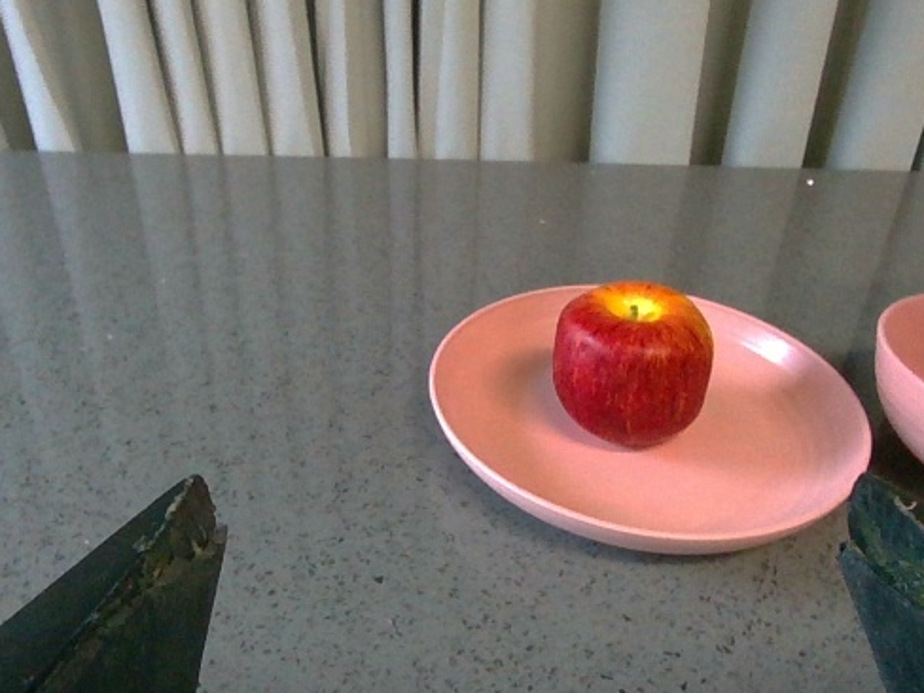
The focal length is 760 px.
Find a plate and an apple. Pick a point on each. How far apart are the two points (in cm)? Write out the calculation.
Plate: pixel (773, 453), depth ~ 33.5 cm
Apple: pixel (633, 349), depth ~ 30.3 cm
Difference across the image ~ 8.5 cm
Depth difference = 33.5 - 30.3 = 3.2 cm
Total distance = sqrt(difference across the image**2 + depth difference**2) = sqrt(8.5**2 + 3.2**2) = 9.1 cm
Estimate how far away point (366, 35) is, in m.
0.67
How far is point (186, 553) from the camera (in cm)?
8.7
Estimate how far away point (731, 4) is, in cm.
67.6
